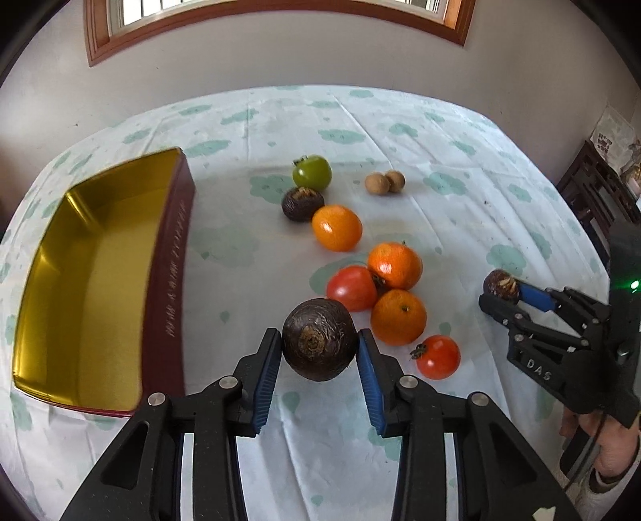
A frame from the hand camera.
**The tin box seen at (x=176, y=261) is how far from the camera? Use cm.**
approx. 15.9 centimetres

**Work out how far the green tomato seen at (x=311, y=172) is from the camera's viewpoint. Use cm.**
approx. 20.9 centimetres

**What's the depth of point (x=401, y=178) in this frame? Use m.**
approx. 0.229 metres

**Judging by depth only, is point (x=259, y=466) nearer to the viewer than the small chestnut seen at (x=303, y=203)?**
yes

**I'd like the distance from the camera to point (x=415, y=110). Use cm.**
approx. 39.9 centimetres

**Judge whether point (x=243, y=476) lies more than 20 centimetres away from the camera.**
no

